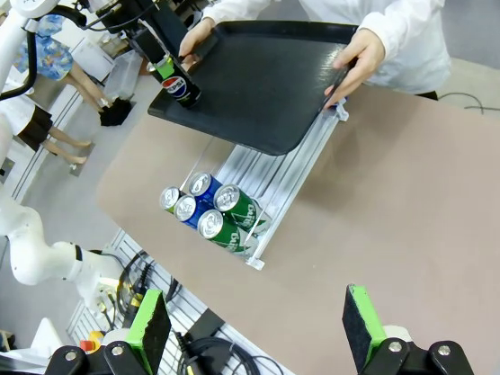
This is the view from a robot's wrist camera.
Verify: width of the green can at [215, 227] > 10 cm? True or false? False.
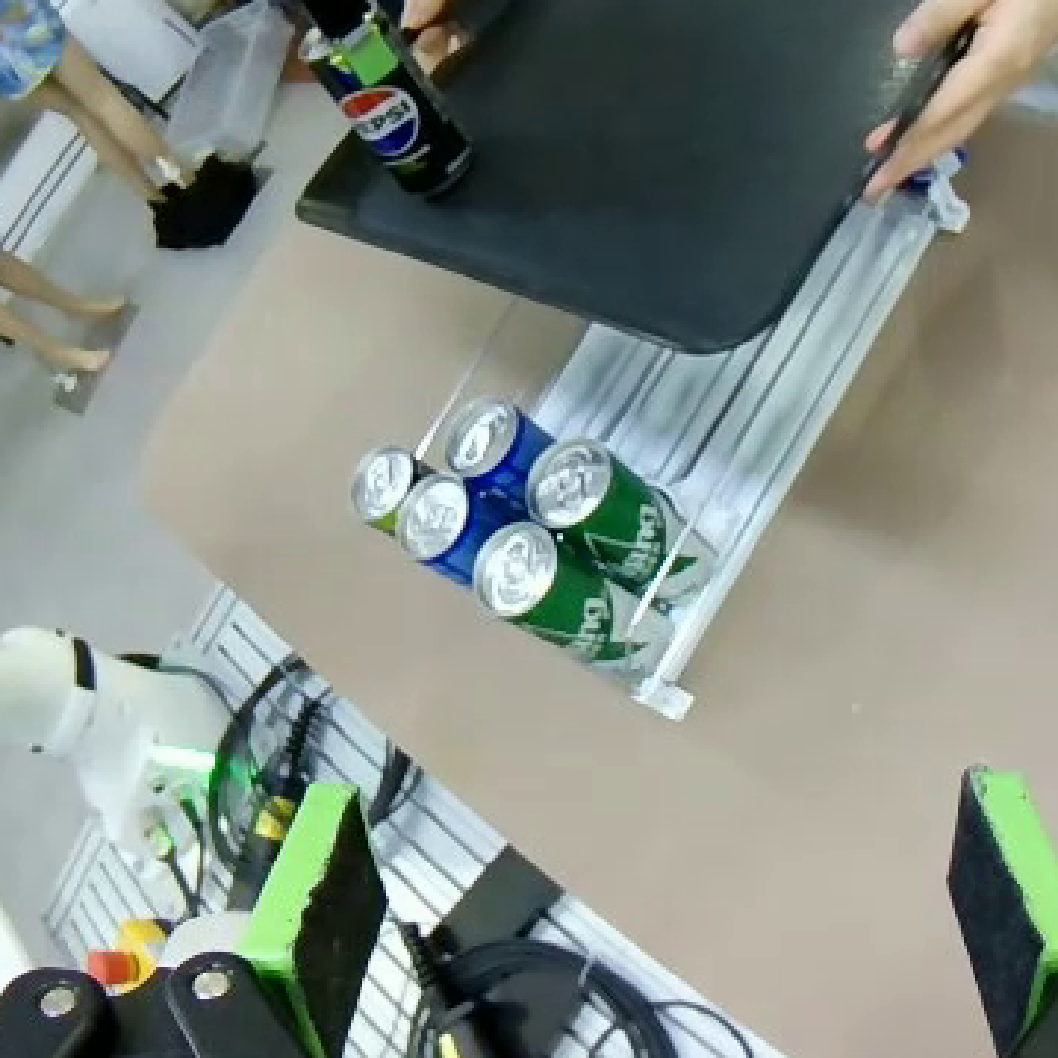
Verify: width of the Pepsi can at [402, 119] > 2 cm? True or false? True.
